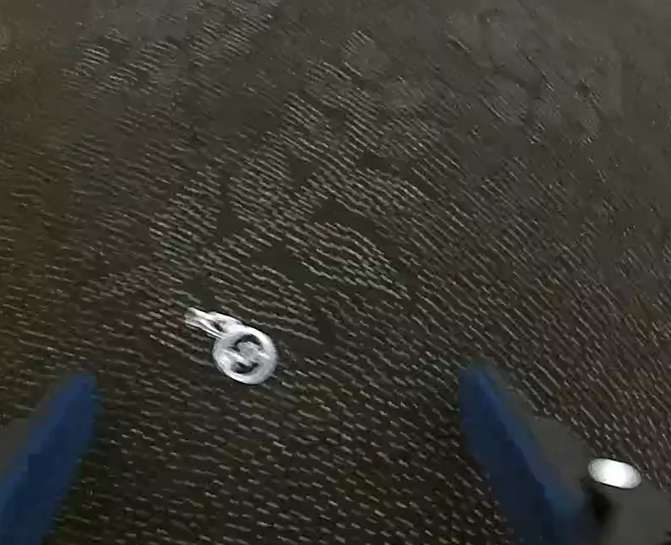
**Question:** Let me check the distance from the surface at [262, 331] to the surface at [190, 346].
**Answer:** 2 cm

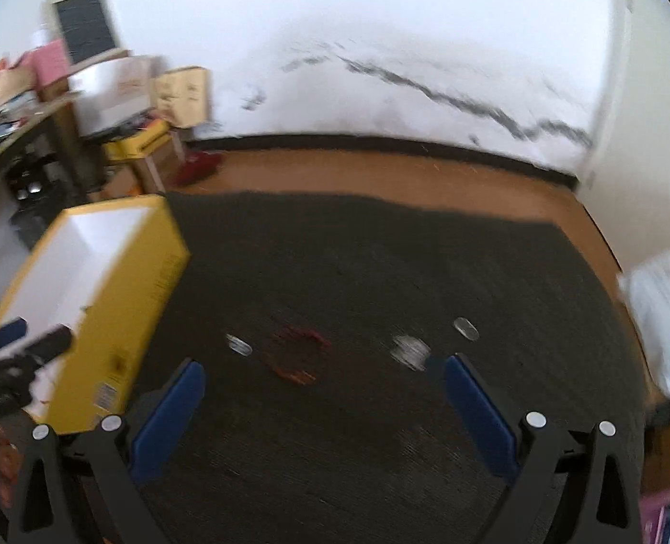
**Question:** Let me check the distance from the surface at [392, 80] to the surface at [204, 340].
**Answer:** 144 cm

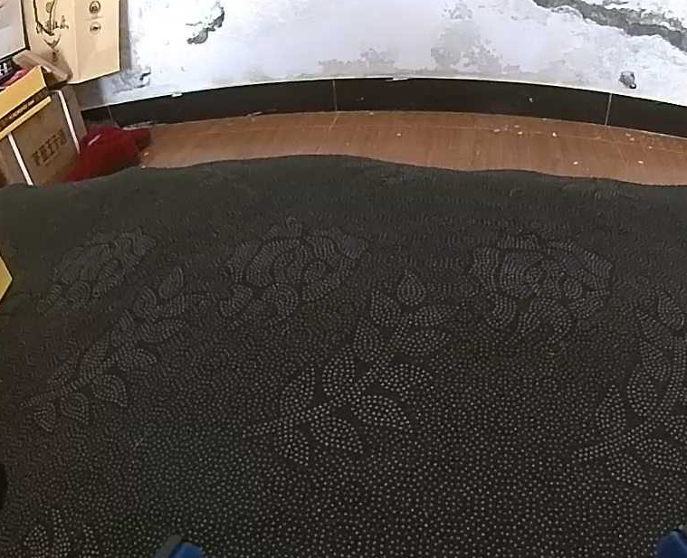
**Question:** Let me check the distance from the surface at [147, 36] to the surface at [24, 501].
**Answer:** 165 cm

